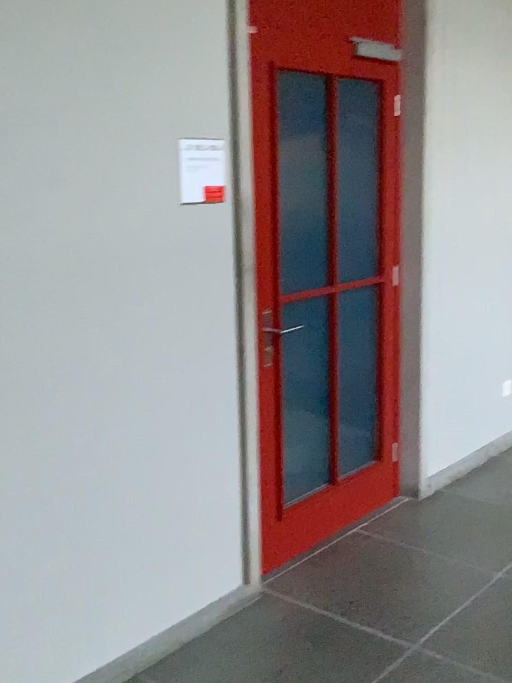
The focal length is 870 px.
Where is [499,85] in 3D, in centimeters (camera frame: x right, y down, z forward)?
(135, -142, 472)

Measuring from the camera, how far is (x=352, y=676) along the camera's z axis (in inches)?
111

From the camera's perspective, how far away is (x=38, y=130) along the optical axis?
2395 millimetres

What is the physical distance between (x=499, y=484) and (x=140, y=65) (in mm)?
2917

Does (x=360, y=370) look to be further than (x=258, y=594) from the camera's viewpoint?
Yes

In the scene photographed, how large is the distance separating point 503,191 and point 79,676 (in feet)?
11.4

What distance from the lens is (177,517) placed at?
3.03 m

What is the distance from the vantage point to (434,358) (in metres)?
4.41

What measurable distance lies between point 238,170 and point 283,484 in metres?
1.85

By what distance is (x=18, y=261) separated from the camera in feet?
7.87

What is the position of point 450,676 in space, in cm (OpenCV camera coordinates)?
(63, 108, 281)

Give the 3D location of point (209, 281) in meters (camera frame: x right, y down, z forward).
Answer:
(-0.16, -0.21, 3.03)

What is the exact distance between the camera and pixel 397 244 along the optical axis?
402cm

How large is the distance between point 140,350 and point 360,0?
75.2 inches

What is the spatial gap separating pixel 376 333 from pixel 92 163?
6.66ft

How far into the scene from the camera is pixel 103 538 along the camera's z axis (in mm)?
2758

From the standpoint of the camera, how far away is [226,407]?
3.17 meters

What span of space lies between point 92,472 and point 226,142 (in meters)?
1.20

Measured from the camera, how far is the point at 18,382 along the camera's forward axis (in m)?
2.44
